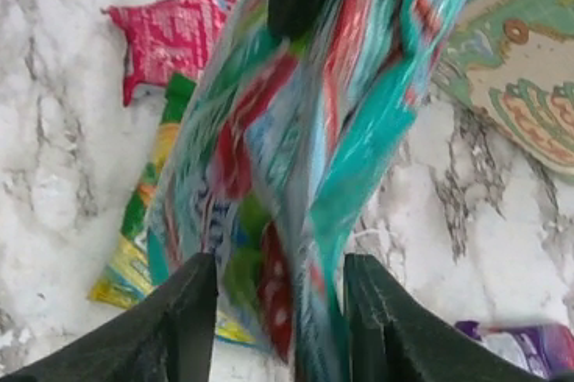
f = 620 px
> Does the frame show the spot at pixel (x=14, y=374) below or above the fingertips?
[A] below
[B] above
[A] below
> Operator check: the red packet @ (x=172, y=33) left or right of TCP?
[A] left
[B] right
[A] left
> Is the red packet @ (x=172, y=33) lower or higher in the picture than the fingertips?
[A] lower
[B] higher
[B] higher
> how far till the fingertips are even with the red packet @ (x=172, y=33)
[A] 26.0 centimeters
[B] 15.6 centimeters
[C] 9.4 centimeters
[A] 26.0 centimeters
